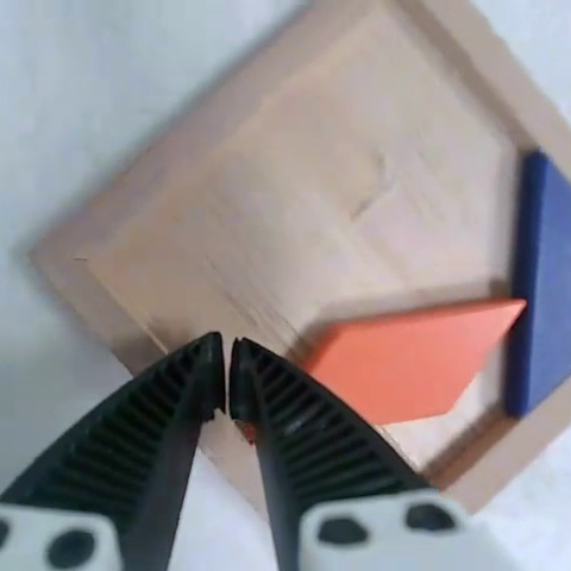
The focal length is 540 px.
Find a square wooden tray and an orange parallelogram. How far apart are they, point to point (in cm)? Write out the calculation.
Square wooden tray: pixel (220, 204), depth: about 14.2 cm
Orange parallelogram: pixel (403, 357), depth: about 14.2 cm
Gap in the image plane: about 6.3 cm
Depth gap = 14.2 - 14.2 = 0.0 cm
Total distance = sqrt(gap in the image plane^2 + depth gap^2) = sqrt(6.3^2 + 0.0^2) = 6.3 cm
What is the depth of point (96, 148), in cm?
14.2
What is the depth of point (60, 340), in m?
0.14
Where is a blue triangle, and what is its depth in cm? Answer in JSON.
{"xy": [565, 297], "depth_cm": 14.1}
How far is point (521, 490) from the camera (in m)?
0.14
